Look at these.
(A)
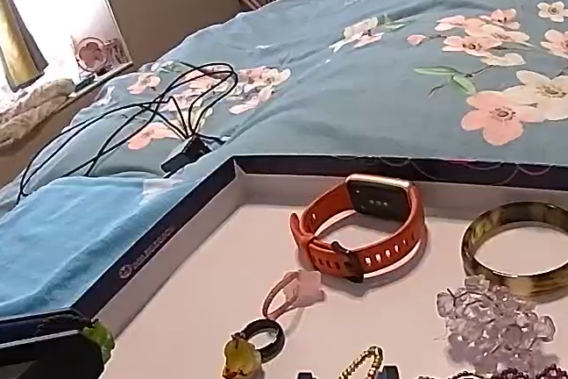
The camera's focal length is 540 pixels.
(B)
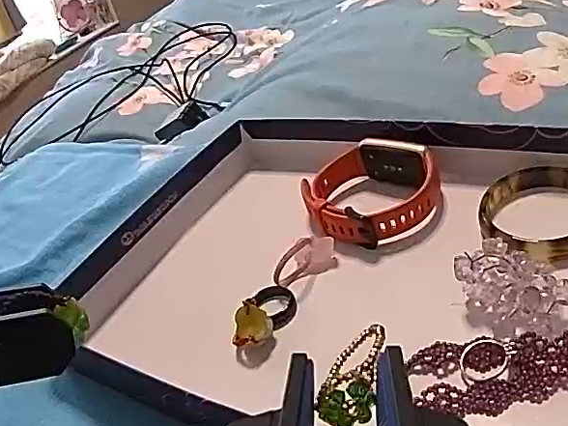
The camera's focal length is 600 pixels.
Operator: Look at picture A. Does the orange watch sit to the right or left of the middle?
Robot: right
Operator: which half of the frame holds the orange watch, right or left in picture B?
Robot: right
